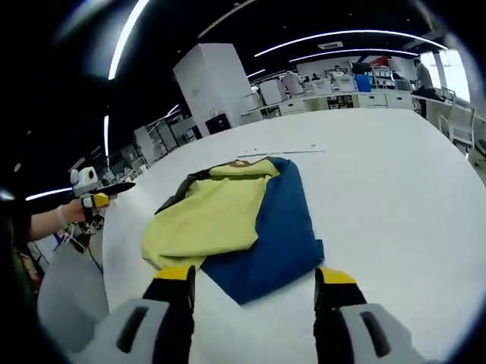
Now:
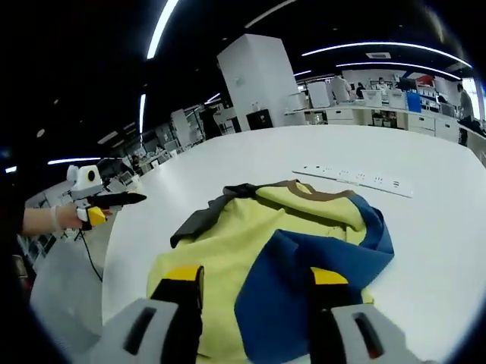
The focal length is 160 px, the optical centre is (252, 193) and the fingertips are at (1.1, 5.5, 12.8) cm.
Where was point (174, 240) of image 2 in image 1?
[155, 214]
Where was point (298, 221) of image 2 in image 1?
[237, 183]
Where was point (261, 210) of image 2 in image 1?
[213, 183]
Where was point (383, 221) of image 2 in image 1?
[291, 163]
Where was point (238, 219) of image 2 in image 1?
[198, 192]
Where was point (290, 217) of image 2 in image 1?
[232, 181]
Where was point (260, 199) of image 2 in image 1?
[213, 177]
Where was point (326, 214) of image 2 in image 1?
[253, 172]
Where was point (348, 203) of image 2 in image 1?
[266, 162]
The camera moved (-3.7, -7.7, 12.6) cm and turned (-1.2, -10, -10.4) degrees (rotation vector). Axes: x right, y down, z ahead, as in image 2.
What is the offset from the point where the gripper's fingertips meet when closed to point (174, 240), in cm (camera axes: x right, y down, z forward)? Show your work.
Match in image 1: (155, 214)
Lens distortion: too large to triangulate
Depth ≈ 25.9 cm
Right of the camera ≈ -14.3 cm
Down from the camera ≈ 8.5 cm
From the fingertips = (right, down, depth) - fingertips = (-14.3, 8.5, 25.9) - (1.1, 5.5, 12.8) = (-15.4, 3.0, 13.1) cm
Between the fingers? no
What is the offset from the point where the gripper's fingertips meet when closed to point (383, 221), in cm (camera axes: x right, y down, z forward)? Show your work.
Match in image 1: (291, 163)
Lens distortion: too large to triangulate
Depth ≈ 15.4 cm
Right of the camera ≈ 17.1 cm
Down from the camera ≈ 3.5 cm
From the fingertips = (right, down, depth) - fingertips = (17.1, 3.5, 15.4) - (1.1, 5.5, 12.8) = (16.0, -2.0, 2.6) cm
Between the fingers? no
